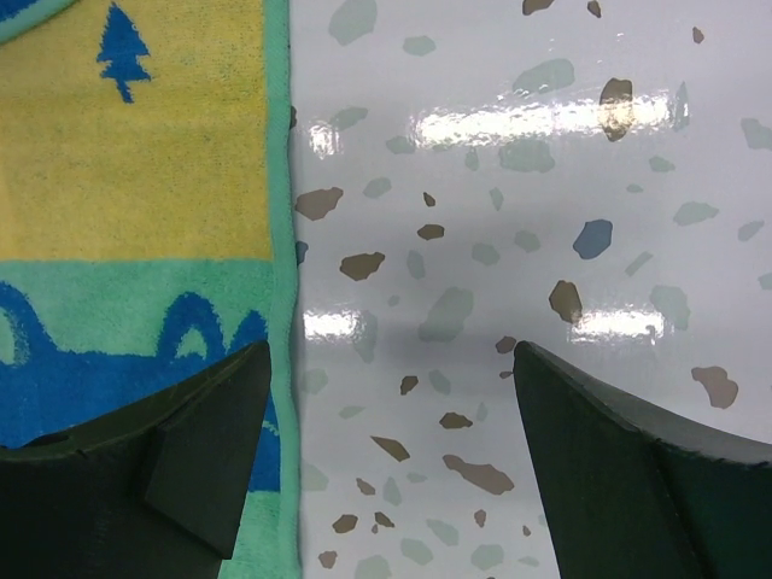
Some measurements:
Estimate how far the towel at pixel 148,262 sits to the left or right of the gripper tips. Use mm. 109 left
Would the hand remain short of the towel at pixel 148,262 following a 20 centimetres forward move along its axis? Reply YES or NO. NO
